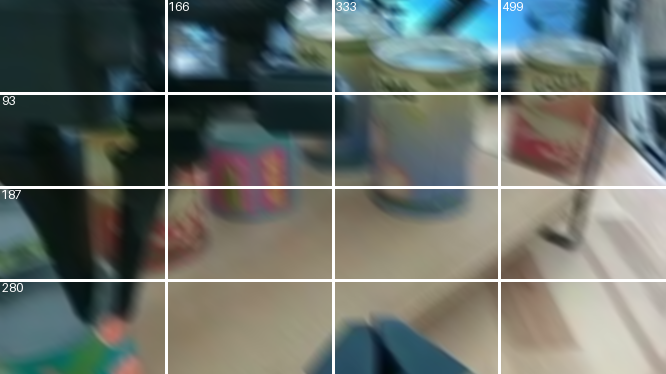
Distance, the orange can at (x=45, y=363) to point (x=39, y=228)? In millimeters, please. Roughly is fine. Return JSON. {"estimate_mm": 50}
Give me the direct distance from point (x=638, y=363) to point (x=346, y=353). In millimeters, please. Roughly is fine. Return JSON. {"estimate_mm": 317}
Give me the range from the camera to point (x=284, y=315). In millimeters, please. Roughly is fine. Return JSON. {"estimate_mm": 318}
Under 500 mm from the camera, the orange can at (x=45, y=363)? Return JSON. {"estimate": true}
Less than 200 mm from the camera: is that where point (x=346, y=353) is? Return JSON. {"estimate": true}
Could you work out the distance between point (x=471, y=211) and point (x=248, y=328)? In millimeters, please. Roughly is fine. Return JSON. {"estimate_mm": 171}
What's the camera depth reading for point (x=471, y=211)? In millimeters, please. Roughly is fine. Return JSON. {"estimate_mm": 403}
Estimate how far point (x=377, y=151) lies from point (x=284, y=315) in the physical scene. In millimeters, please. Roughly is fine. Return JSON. {"estimate_mm": 126}
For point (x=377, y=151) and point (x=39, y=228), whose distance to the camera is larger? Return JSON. {"estimate": "point (x=377, y=151)"}
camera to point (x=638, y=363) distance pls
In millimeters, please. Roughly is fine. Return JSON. {"estimate_mm": 347}
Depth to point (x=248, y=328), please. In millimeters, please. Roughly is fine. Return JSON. {"estimate_mm": 309}
